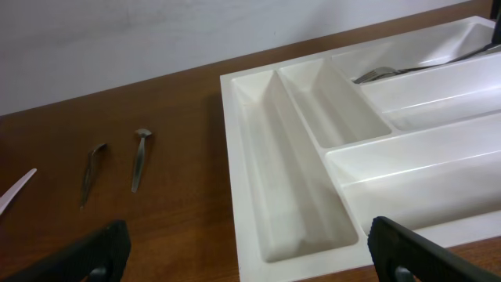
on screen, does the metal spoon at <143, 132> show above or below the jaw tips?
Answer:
above
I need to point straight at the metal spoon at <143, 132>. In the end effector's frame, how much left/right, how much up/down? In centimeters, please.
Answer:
left 18 cm; down 10 cm
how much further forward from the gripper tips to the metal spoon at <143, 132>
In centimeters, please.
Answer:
30 cm
